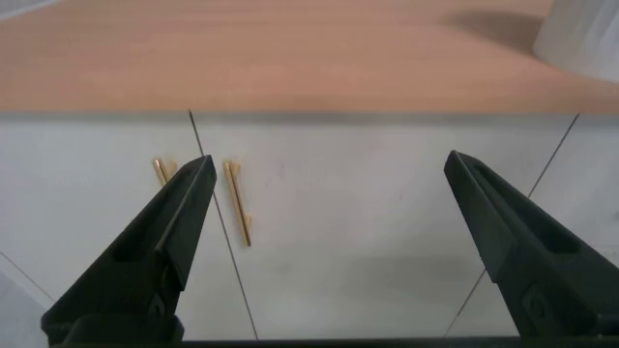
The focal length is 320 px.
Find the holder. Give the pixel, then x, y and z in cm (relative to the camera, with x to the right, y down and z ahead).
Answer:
(580, 40), at (27.1, -13.4, 30.2)

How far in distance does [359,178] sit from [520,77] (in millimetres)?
190

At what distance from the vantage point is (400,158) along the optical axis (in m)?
0.341

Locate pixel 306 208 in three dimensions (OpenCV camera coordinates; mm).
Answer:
(0, 40, 403)

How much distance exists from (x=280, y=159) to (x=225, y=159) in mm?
60

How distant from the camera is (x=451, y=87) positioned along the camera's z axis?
28.9cm

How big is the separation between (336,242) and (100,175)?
31.5cm

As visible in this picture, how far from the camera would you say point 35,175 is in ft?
1.244

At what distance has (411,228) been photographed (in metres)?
0.426

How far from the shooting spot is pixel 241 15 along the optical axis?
0.536m

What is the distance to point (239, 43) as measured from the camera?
16.17 inches

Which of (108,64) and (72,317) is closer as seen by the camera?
(72,317)

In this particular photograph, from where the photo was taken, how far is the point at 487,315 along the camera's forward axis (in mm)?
613

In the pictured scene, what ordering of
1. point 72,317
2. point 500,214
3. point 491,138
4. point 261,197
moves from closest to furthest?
point 72,317 → point 500,214 → point 491,138 → point 261,197

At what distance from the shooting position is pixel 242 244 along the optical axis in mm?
464

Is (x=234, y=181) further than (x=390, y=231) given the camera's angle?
No

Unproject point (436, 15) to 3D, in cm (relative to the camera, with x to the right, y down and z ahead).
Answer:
(21.8, -26.8, 51.6)

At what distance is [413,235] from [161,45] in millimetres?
427
